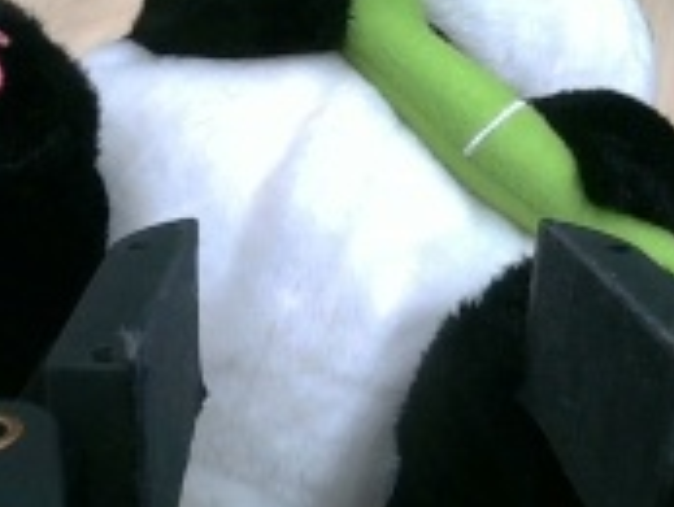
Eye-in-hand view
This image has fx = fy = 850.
What's the front-to-back distance from the surface at <594, 255> to the surface at <173, 189>, relative to the camera? -> Approx. 45 millimeters.
How much distance separates the camera from the surface at <305, 368>? -> Approx. 131 millimeters.
Give me the range from the camera to the surface at <192, 196>. -> Approx. 137 millimeters.
Which object lies further away from the lens, the surface at <465, 169> or the surface at <465, 399>? -> The surface at <465, 169>.
Camera-to-surface at <395, 79> range? -> Approx. 149 millimeters.
